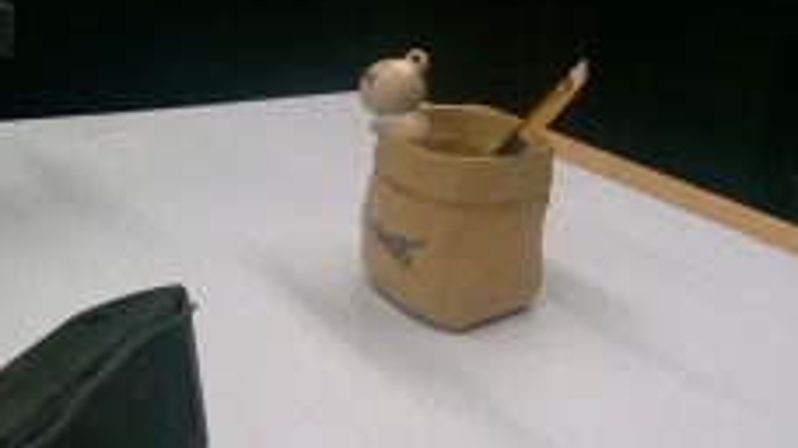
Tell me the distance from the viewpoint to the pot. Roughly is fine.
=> The distance from the camera to the pot is 0.30m.
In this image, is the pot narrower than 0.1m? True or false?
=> True.
